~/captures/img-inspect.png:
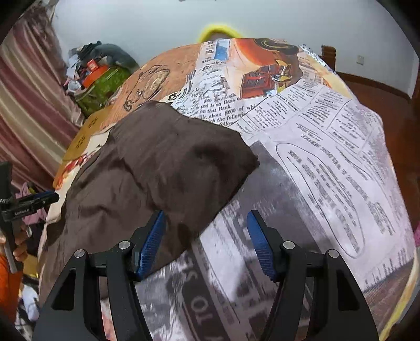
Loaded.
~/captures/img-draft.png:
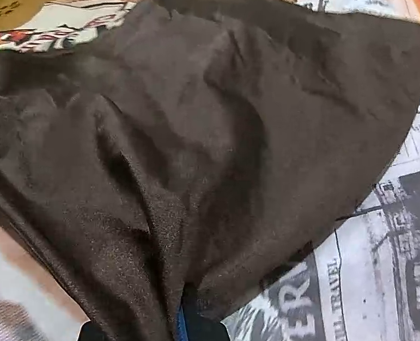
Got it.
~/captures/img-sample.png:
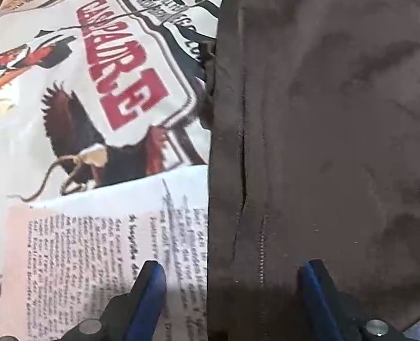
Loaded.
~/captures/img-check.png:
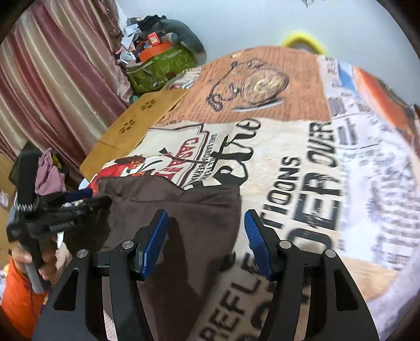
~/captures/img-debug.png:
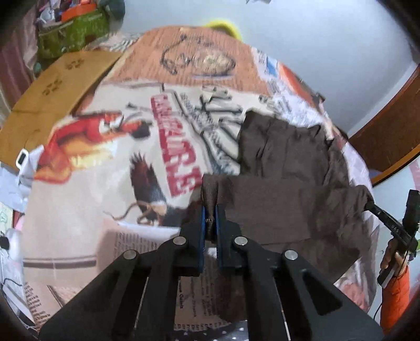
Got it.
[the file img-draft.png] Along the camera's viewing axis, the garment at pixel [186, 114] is 163 millimetres out.
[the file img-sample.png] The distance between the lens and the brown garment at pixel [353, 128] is 147 millimetres.
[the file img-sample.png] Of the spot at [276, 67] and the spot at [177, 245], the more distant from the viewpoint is the spot at [276, 67].
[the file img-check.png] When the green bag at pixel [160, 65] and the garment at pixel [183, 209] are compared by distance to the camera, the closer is the garment.
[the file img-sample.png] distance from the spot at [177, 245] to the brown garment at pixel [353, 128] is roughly 105 millimetres
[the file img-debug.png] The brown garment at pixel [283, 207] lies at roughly 161 millimetres from the camera.
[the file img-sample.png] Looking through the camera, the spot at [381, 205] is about 127 millimetres away.
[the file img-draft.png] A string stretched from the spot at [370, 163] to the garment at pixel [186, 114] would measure 95 millimetres.
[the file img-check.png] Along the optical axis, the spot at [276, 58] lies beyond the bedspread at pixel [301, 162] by 219 millimetres.
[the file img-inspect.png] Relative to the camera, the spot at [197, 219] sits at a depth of 148 millimetres.
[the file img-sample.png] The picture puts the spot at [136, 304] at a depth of 86 millimetres.
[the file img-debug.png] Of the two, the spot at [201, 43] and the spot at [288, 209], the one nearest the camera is the spot at [288, 209].
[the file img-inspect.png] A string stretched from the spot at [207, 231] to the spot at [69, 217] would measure 235 millimetres.
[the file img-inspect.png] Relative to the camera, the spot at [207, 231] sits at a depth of 145 millimetres.
